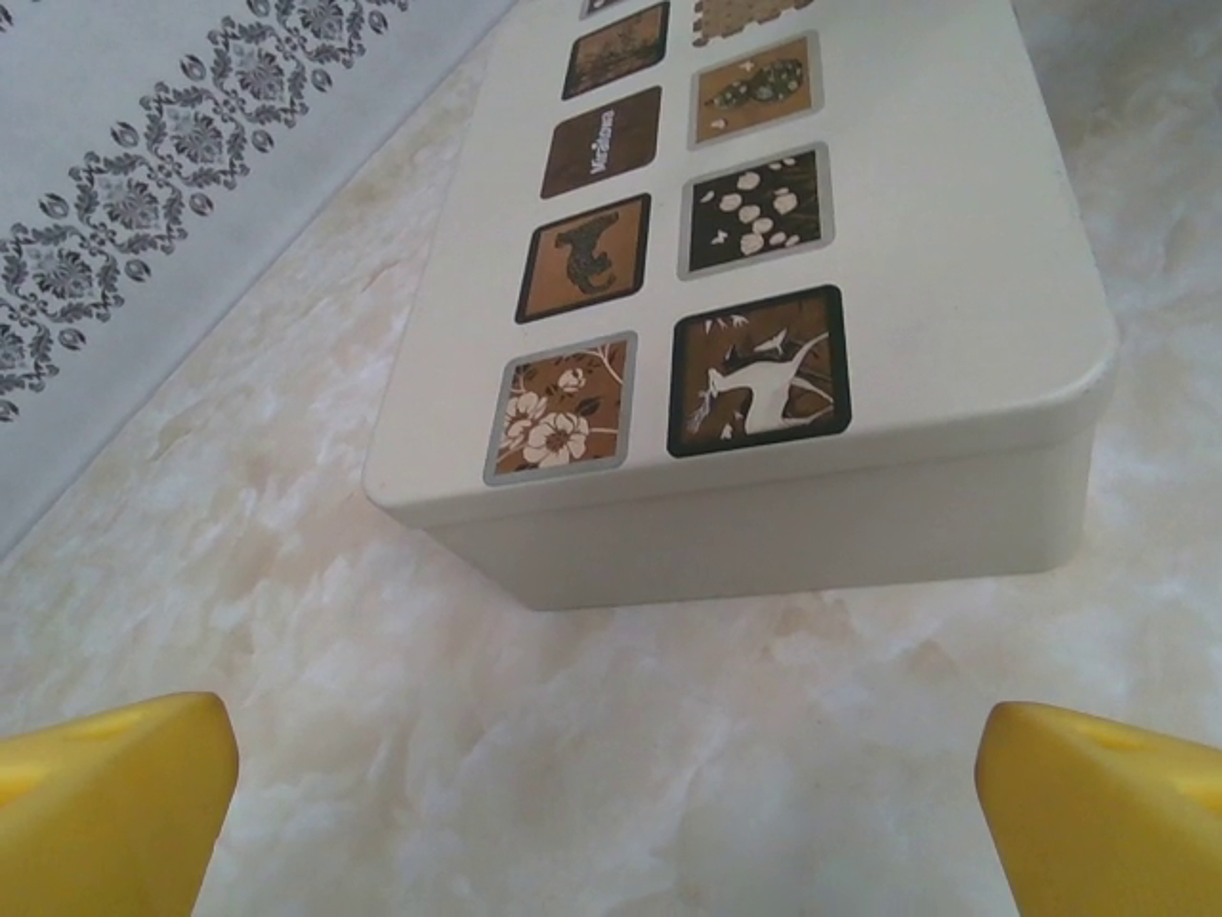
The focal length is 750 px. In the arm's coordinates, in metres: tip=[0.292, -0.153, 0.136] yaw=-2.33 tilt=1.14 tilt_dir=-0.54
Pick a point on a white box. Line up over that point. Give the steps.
White box: pixel (961, 363)
Going straight down, the gripper lands at: (817, 873)
Gap right in the picture ≈ 0.058 m
Gap up in the picture ≈ 0.073 m
Picture right, in the arm's axes = (cos(yaw), sin(yaw)) = (cos(-2.33), sin(-2.33)) = (-0.688, -0.725)
Picture up, in the arm's axes = (-sin(yaw), cos(yaw)) = (0.725, -0.688)
Move = gap right × picture right + gap up × picture up = 0.058 × (-0.688, -0.725) + 0.073 × (0.725, -0.688) = (0.013, -0.092) m
New position = tip + move = (0.292, -0.153) + (0.013, -0.092) = (0.305, -0.245) m
Distance to move = √(0.013² + (-0.092)²) = 0.093 m
Lined up before moving (within 0.02 m)? 0.093 ≥ 0.02, so no
